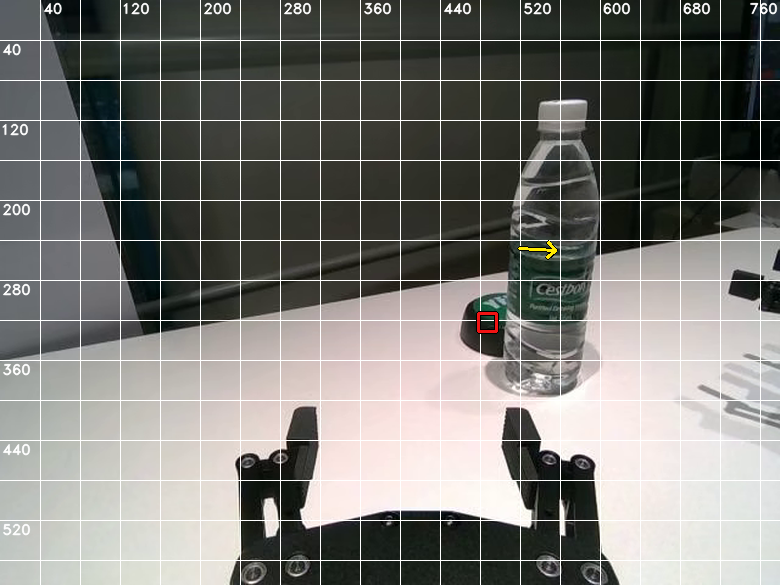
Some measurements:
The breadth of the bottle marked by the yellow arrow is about 6.4 cm.
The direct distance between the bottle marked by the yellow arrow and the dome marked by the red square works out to 13.0 cm.
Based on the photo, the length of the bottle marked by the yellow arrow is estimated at 23.6 cm.
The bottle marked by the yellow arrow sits 35.8 cm from the camera.
